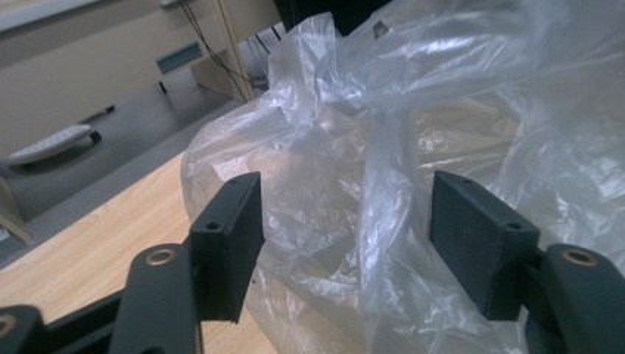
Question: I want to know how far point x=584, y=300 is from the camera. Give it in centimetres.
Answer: It's 5.2 centimetres away.

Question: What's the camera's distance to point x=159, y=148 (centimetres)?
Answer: Estimated at 158.4 centimetres.

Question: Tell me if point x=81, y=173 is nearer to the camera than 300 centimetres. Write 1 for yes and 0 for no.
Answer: 1

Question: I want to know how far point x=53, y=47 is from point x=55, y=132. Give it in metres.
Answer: About 0.311 metres apart.

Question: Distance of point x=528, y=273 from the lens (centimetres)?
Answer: Looks like 6.7 centimetres.

